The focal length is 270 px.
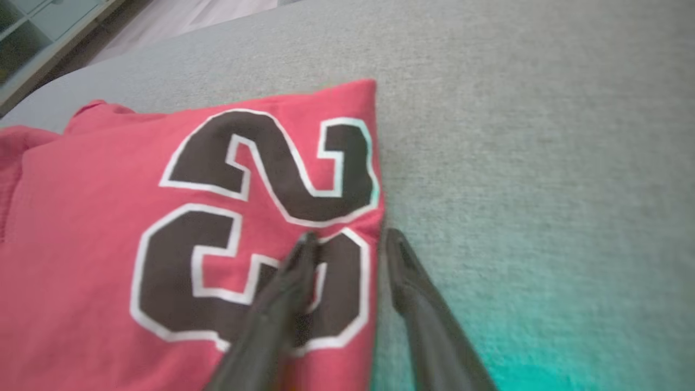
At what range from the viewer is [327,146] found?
0.10 metres

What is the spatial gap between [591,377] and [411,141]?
95mm

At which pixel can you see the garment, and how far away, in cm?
(108,216), 8.9 cm

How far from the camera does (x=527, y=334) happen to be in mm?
75

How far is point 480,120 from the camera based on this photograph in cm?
11.0

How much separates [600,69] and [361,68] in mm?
109

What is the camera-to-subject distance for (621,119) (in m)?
0.10

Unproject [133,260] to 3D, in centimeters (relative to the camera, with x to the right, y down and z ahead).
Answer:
(-6.6, 1.3, 8.0)

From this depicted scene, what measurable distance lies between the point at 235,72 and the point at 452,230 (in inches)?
6.97

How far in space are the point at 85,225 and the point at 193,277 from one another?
0.05 metres

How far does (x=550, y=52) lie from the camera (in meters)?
0.12

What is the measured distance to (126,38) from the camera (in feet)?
5.14

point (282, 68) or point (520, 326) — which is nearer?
point (520, 326)

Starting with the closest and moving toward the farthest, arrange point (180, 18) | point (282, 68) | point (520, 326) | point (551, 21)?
1. point (520, 326)
2. point (551, 21)
3. point (282, 68)
4. point (180, 18)

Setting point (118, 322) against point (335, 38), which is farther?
point (335, 38)

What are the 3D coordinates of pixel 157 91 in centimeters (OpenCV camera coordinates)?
(-14.7, -9.7, 20.2)

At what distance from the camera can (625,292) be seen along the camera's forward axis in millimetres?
73

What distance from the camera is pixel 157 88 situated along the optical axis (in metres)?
0.20
